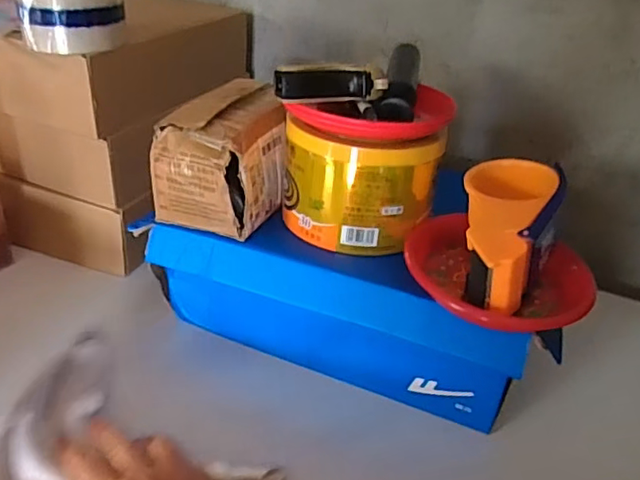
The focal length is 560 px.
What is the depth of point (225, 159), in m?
0.45
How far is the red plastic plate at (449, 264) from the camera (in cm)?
45.5
